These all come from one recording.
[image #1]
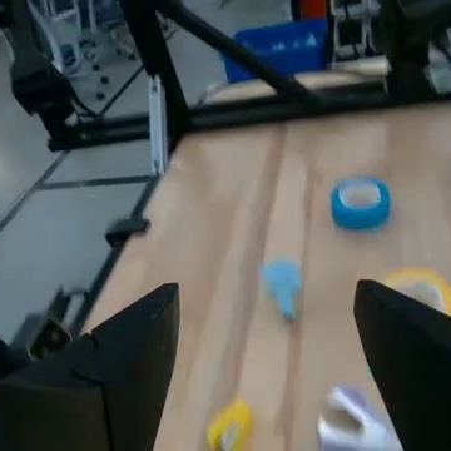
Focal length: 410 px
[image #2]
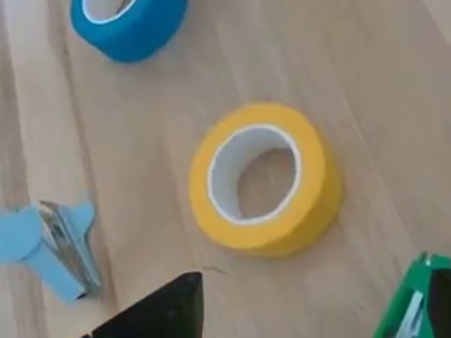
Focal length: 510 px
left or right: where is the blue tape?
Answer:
left
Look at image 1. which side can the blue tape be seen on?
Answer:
right
